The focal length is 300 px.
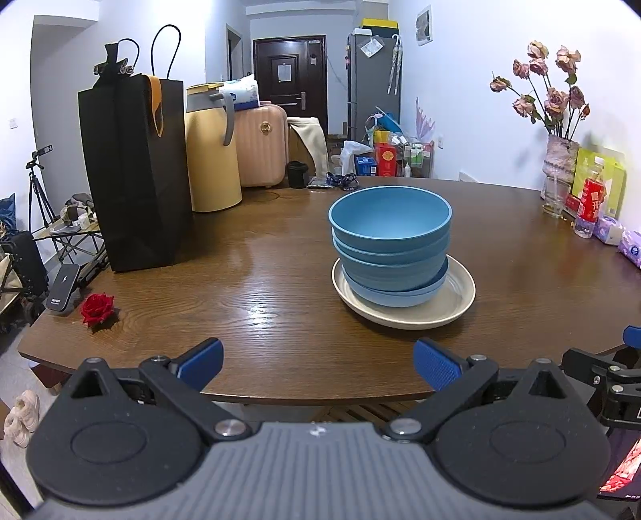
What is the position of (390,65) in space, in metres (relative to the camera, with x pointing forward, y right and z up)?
(2.764, 0.813, 2.274)

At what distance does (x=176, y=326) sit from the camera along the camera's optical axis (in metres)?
0.353

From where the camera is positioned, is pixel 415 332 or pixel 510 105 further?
pixel 510 105

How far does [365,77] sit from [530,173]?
8.384 ft

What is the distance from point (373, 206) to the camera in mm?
414

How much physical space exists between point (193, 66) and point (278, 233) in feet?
9.183

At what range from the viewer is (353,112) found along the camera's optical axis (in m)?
3.103

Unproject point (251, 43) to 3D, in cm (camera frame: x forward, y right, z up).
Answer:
(400.5, -114.6, 382.2)

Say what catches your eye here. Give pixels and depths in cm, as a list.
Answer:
- round wooden table (256, 257): 50.3 cm
- black paper bag (134, 171): 38.4 cm
- red rose (97, 308): 33.3 cm
- yellow thermos jug (212, 159): 63.0 cm
- cream plate (461, 308): 34.1 cm

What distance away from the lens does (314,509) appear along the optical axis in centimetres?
3.7

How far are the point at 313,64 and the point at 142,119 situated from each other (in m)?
5.068

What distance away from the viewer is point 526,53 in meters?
0.829

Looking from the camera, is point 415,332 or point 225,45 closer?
point 415,332

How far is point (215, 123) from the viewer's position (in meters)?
0.597

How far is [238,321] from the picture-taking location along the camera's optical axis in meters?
0.366

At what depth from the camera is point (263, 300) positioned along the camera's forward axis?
0.401 meters

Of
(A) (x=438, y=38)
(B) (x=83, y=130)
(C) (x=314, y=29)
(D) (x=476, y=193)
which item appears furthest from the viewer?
(C) (x=314, y=29)

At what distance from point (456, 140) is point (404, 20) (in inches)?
75.46
